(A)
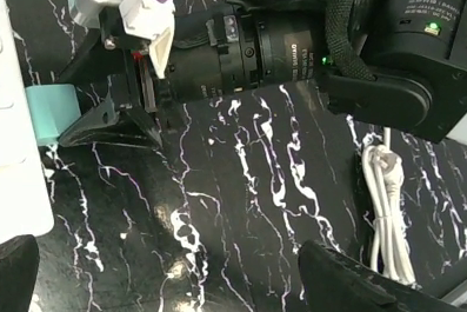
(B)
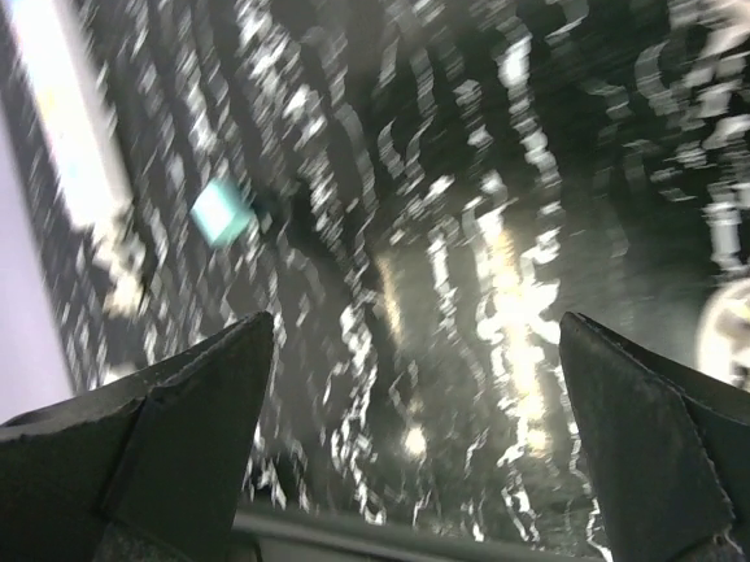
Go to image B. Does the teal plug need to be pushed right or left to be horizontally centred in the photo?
right
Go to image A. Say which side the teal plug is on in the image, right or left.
left
